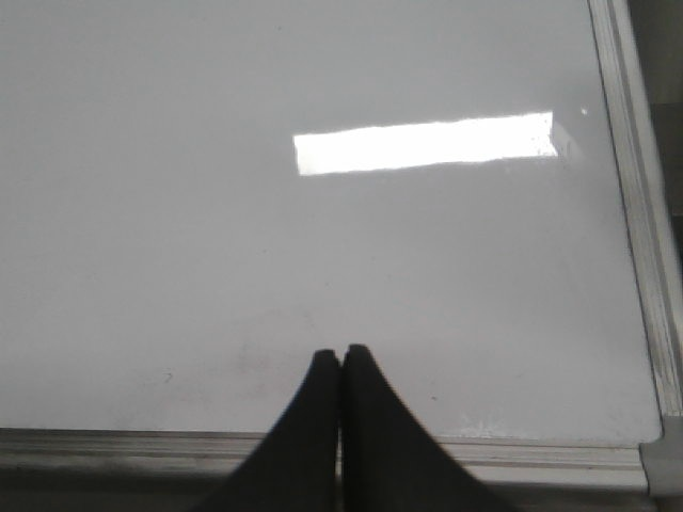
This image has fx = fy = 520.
depth from camera for the surface at (17,472)
Roughly is fine.
Answer:
25 cm
Find the whiteboard and give the pixel.
Answer:
(321,245)
What's the distance from my viewpoint to the surface at (108,490)? Roughly is fine.
Answer:
25 cm
